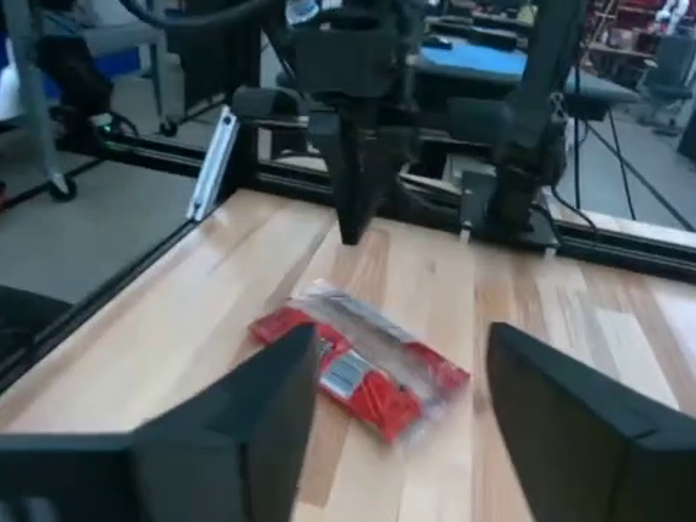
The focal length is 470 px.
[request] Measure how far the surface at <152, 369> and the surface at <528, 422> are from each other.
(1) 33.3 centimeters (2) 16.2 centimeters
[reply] 1
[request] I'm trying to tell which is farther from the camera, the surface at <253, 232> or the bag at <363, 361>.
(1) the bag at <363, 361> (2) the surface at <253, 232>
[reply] 2
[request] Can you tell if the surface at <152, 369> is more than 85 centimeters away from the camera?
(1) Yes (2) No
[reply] 2
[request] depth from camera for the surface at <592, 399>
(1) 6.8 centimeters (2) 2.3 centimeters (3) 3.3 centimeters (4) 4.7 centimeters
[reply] 1
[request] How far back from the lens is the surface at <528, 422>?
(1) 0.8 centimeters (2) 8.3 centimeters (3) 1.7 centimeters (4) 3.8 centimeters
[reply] 2
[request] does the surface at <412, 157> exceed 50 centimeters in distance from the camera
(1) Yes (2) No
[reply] 2
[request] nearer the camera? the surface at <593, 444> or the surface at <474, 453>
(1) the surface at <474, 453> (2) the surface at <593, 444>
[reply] 2
